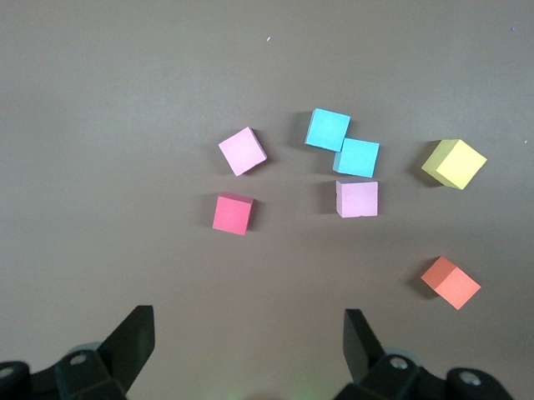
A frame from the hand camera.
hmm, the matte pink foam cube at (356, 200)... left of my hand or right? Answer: Right
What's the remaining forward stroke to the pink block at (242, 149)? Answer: ~40 centimetres
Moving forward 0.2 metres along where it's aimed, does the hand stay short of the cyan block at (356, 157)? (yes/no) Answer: Yes
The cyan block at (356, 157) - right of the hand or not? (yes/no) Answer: Yes
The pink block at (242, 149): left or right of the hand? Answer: Left
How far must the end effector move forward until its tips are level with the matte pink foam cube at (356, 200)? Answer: ~40 centimetres
